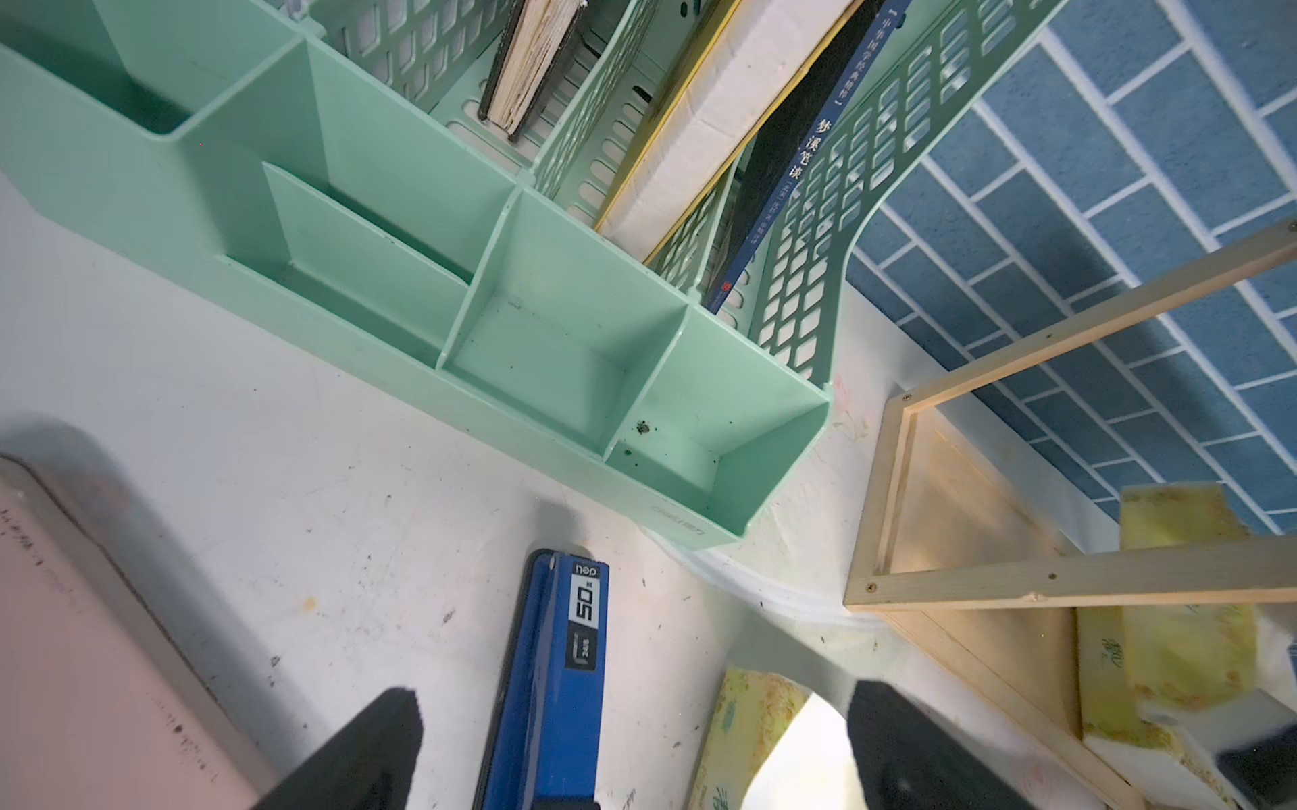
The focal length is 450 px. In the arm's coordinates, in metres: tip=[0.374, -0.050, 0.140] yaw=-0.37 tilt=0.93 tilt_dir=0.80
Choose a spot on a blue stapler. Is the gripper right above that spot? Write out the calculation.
Blue stapler: at (554, 672)
Going straight down, the gripper lands at: (499, 655)
Gap right in the picture ≈ 0.012 m
Gap up in the picture ≈ -0.004 m
Picture right, in the arm's axes = (cos(yaw), sin(yaw)) = (cos(-0.37), sin(-0.37)) = (0.932, -0.362)
Picture up, in the arm's axes = (-sin(yaw), cos(yaw)) = (0.362, 0.932)
Move = gap right × picture right + gap up × picture up = 0.012 × (0.932, -0.362) + (-0.004) × (0.362, 0.932) = (0.010, -0.008) m
Goal = tip + move = (0.374, -0.050) + (0.010, -0.008) = (0.384, -0.058) m
Distance to move = √(0.010² + (-0.008)²) = 0.013 m
Lined up (within 0.02 m)? 0.013 < 0.02, so yes
